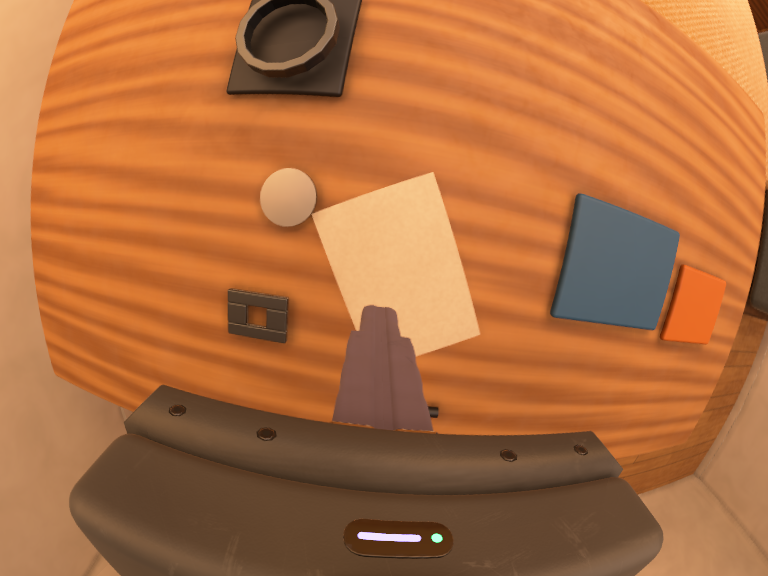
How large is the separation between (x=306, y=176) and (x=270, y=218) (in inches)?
2.40

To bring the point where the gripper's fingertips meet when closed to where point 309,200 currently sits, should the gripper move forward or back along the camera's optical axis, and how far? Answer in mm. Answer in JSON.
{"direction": "forward", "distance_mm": 121}

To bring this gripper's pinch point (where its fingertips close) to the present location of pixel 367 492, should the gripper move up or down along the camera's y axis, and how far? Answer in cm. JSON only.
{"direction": "down", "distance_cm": 1.7}

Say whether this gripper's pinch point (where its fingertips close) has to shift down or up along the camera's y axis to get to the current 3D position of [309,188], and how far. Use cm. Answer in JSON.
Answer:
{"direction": "up", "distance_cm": 12.9}

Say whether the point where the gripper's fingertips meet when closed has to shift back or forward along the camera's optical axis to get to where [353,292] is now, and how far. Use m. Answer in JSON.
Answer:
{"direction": "forward", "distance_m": 0.155}

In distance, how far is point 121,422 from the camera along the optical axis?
123.2 cm

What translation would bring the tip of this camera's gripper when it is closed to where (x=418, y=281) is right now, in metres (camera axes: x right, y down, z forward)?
(0.043, -0.030, 0.153)

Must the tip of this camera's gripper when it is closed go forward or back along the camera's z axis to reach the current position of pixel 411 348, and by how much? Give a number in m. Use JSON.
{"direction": "back", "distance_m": 0.059}

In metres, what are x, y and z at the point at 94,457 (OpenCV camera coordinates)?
(-1.442, 0.844, 0.966)

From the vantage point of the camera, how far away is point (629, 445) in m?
0.46

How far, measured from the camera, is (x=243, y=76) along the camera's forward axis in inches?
11.21

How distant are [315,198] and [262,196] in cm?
6.1

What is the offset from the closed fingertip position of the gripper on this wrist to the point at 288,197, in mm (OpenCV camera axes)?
(-99, -121, 120)

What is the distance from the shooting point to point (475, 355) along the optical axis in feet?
1.27

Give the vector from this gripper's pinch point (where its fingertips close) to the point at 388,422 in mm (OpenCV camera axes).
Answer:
(6, 19, -113)

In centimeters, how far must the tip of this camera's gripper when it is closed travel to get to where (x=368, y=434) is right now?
13.6

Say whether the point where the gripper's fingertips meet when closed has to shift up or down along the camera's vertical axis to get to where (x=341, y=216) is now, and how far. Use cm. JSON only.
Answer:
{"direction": "up", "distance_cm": 10.1}

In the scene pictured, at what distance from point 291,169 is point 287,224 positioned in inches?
2.38

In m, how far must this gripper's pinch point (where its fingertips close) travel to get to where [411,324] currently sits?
0.17

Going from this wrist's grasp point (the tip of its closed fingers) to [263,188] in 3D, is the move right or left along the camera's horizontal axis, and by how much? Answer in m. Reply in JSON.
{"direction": "left", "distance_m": 0.128}
